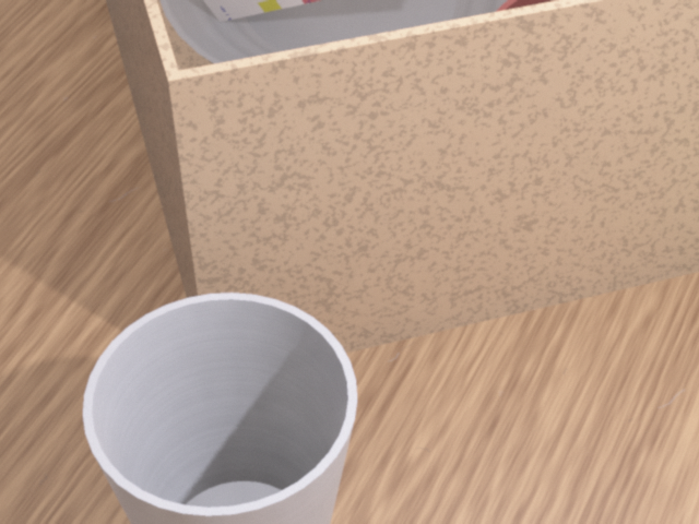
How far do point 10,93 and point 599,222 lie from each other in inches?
12.52

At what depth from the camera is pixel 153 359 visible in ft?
1.616

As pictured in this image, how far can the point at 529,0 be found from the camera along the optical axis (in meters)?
0.618

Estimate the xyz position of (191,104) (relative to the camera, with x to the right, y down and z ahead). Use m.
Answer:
(-0.054, -0.054, 0.472)

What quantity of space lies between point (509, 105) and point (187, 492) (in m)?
0.196

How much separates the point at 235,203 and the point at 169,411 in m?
0.081

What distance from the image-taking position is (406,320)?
594 mm

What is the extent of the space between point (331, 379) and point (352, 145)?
0.088 meters

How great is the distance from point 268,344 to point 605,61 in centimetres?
16.4

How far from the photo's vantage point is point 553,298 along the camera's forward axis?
0.613 metres

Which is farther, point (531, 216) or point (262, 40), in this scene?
point (262, 40)

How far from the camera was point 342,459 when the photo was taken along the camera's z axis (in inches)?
18.01

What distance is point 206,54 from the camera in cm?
69.6

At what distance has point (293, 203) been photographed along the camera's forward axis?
0.522m

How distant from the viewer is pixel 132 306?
24.33 inches

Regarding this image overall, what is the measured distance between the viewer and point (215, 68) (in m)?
0.466

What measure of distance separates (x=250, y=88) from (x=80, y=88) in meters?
0.265

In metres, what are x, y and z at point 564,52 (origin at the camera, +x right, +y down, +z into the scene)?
(0.079, -0.077, 0.503)

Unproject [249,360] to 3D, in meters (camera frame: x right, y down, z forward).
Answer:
(-0.037, 0.036, 0.507)
